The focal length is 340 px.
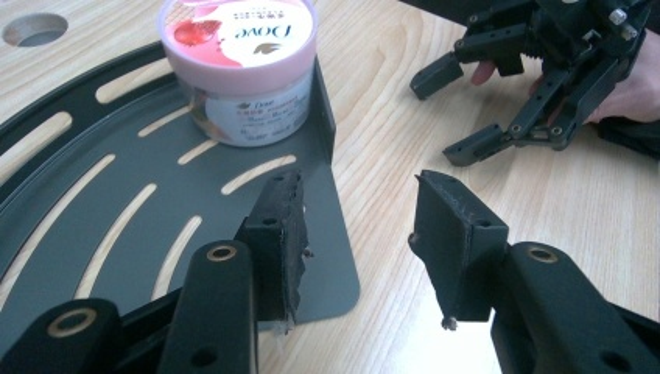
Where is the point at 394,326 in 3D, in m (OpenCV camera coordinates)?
(0.036, 0.077, 0.187)

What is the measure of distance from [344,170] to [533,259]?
0.18 m

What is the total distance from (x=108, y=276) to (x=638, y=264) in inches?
12.93

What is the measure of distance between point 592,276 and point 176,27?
29.9 centimetres

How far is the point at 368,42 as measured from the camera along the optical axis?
32.6cm

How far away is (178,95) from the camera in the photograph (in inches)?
10.37

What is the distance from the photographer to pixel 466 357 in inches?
7.12

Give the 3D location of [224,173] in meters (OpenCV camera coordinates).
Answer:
(-0.072, -0.009, 0.230)

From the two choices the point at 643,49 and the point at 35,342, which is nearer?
the point at 35,342

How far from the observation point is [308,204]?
0.727 feet

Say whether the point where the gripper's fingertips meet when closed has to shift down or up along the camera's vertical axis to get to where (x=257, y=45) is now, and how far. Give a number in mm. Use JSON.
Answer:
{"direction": "up", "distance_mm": 89}

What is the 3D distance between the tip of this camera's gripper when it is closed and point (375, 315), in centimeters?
10.0

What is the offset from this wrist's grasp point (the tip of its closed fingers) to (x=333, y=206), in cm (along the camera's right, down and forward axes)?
(-0.7, 0.5, 10.9)

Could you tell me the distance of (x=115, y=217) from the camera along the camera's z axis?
20.7cm

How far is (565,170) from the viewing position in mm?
260

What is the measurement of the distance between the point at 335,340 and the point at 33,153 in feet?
0.73

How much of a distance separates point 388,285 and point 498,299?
127 mm

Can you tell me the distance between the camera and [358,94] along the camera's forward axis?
286mm

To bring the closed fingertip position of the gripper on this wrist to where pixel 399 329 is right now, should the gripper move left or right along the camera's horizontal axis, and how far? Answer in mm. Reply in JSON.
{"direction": "right", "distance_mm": 28}

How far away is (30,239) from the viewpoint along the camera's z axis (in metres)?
0.20

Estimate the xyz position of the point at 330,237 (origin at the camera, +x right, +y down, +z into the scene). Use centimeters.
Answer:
(0.0, 3.1, 21.0)

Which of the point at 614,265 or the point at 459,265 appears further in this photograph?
the point at 614,265

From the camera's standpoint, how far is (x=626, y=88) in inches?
8.91

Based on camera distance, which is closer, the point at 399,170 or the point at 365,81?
the point at 399,170

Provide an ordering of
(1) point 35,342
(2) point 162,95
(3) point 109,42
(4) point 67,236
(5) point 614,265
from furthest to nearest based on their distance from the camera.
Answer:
(3) point 109,42 → (2) point 162,95 → (5) point 614,265 → (4) point 67,236 → (1) point 35,342

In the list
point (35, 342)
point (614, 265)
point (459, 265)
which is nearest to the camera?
point (35, 342)

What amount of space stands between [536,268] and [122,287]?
0.654 ft
